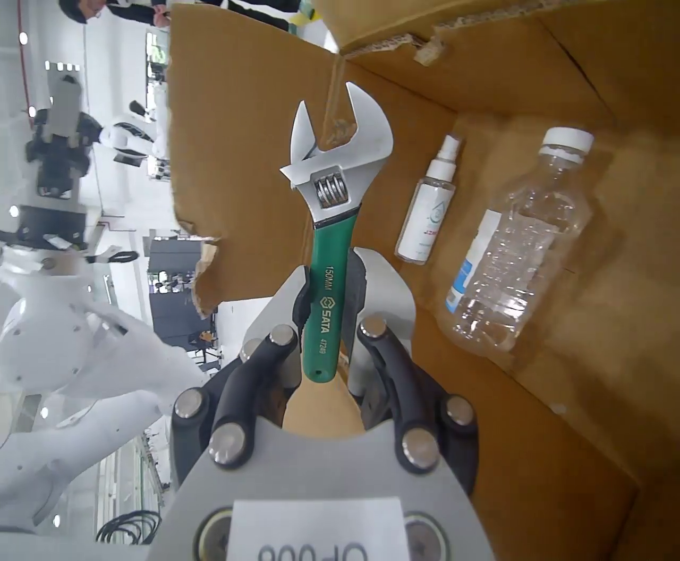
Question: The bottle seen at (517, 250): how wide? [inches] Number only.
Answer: 2.6

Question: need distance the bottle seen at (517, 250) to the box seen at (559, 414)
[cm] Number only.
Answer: 14.5

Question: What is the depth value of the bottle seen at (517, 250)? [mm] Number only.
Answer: 184

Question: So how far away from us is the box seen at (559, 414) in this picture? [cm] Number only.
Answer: 19.7

